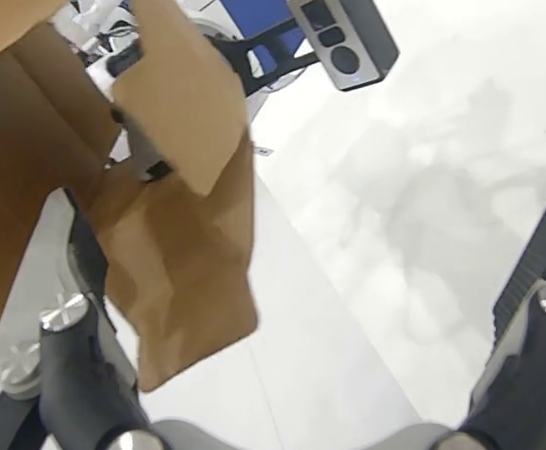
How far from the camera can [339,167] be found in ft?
1.488

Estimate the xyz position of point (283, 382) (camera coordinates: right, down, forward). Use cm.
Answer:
(4.4, 45.1, 140.0)

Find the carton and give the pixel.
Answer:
(73,99)

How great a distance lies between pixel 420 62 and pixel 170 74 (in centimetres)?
35.8

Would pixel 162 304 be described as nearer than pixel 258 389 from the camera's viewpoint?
Yes

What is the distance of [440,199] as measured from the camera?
0.339 meters

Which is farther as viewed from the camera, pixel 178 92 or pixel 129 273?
pixel 129 273

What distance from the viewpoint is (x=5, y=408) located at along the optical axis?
0.082m

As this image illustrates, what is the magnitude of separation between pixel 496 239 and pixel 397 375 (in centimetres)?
11.3

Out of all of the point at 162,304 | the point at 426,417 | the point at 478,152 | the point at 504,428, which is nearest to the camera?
the point at 504,428

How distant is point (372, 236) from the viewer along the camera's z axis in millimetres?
385

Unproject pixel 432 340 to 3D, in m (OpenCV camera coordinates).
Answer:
(0.107, 0.074, 0.307)

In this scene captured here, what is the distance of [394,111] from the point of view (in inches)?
16.42

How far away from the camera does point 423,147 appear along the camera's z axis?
0.371m

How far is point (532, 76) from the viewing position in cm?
30.9

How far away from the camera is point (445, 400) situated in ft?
0.940

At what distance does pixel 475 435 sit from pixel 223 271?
111 millimetres

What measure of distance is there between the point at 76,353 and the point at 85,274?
0.034 metres
